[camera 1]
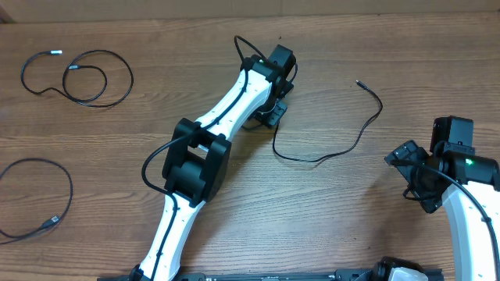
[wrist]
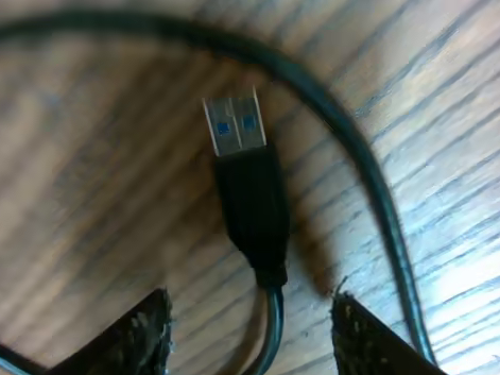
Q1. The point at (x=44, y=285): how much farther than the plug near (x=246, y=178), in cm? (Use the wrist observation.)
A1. around 2.4 cm

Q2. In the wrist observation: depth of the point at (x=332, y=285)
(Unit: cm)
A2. around 10.2 cm

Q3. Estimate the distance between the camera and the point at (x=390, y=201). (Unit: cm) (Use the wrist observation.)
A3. around 9.1 cm

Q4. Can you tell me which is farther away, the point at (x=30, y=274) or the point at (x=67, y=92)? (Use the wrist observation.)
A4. the point at (x=30, y=274)

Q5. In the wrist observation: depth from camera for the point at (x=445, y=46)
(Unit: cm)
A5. around 7.7 cm

